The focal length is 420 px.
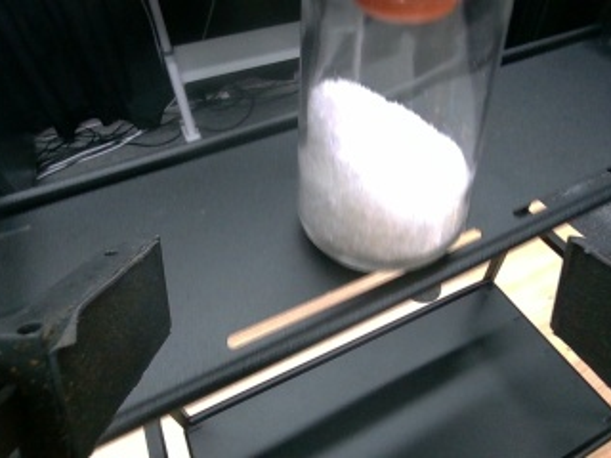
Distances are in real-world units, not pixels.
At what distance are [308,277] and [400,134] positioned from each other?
68 mm

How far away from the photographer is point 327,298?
0.16 m

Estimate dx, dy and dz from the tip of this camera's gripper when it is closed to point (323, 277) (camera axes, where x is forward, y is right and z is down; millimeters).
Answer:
(55, -5, 12)

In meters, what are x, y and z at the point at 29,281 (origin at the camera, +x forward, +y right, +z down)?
(0.179, -0.118, 0.022)

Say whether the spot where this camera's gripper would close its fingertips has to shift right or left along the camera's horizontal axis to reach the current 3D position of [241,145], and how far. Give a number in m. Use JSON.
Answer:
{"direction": "left", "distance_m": 0.048}

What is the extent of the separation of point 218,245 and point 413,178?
0.09 m

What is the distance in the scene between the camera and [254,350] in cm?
14.6

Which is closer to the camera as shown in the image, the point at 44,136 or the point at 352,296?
the point at 352,296

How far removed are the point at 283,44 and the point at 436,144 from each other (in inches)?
72.78

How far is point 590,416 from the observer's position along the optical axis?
14.58 inches

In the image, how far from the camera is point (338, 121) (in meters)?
0.14

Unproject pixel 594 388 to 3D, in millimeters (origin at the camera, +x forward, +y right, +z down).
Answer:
(388, 279, 154)

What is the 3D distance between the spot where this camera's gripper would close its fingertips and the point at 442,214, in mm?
51

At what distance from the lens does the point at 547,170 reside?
0.20m

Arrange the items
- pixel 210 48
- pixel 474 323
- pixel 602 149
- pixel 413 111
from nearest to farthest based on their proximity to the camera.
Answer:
pixel 413 111 → pixel 602 149 → pixel 474 323 → pixel 210 48

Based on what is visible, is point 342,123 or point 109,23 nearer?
point 342,123

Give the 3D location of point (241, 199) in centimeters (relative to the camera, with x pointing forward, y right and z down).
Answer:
(20.3, -3.1, -1.4)

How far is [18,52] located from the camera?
5.513ft

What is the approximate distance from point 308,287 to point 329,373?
0.28 meters

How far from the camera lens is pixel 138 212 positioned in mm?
202

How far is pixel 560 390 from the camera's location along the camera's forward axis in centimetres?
38.9

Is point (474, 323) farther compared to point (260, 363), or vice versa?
point (474, 323)

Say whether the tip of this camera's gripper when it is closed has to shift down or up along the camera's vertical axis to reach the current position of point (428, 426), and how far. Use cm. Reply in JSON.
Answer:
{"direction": "down", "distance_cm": 17.3}

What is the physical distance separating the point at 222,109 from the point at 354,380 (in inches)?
69.26

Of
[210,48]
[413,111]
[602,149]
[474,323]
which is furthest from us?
[210,48]

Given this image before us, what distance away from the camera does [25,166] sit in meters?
1.74
